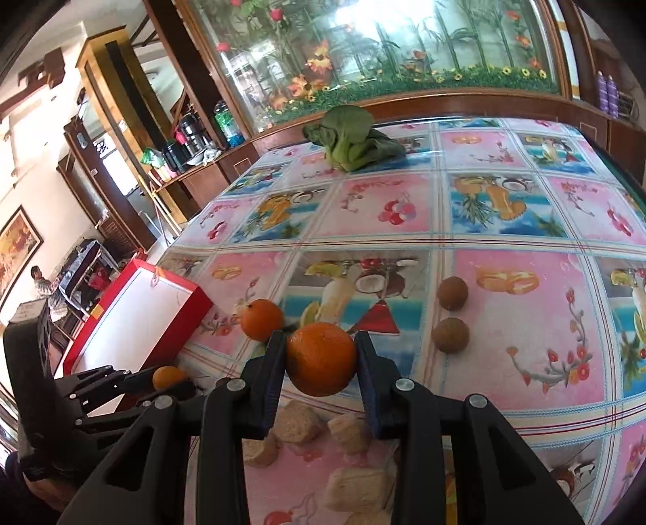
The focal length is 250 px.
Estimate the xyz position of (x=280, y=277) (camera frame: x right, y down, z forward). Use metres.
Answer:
(-0.038, 0.004, 0.238)

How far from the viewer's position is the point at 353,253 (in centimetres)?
22.4

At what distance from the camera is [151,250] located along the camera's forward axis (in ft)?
9.54

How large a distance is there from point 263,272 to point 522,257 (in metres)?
0.24

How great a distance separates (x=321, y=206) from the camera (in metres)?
0.31

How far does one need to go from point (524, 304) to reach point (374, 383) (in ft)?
0.42

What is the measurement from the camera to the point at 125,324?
27.6 centimetres

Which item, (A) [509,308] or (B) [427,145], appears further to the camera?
(B) [427,145]

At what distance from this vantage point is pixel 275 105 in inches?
44.30

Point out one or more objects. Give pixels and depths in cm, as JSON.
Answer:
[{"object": "leafy green vegetable", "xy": [351, 141], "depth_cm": 32.2}, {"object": "pale chunks", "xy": [297, 424], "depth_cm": 11.8}]

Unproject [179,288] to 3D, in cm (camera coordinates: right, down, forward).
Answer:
(-18.2, 2.1, 28.5)

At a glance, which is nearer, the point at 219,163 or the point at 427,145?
the point at 427,145

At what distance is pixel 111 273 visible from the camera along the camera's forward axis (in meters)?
2.87

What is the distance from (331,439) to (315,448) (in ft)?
0.04

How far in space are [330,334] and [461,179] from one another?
254 millimetres

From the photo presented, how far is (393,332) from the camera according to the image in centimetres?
15.6

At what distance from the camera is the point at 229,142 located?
4.262ft
